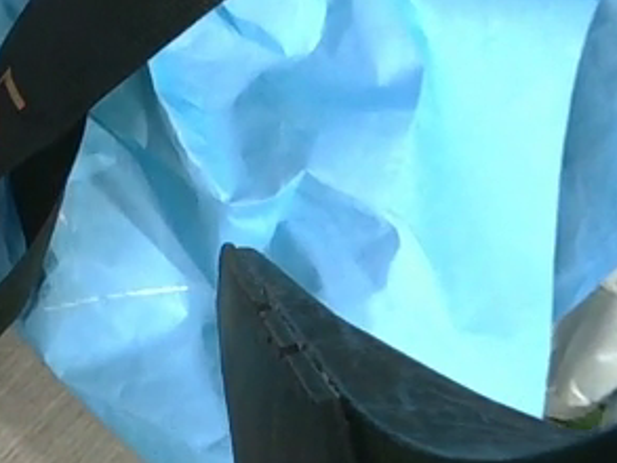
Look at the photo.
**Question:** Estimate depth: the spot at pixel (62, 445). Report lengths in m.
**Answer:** 0.255 metres

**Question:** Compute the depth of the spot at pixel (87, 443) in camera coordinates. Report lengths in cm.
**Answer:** 25.9 centimetres

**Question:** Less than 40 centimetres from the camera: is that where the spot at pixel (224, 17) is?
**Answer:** yes

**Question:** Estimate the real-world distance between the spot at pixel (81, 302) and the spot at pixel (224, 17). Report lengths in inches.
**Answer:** 2.7 inches

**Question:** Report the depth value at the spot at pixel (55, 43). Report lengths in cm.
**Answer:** 15.5 centimetres

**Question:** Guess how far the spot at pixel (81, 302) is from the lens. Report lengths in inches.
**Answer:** 7.6 inches

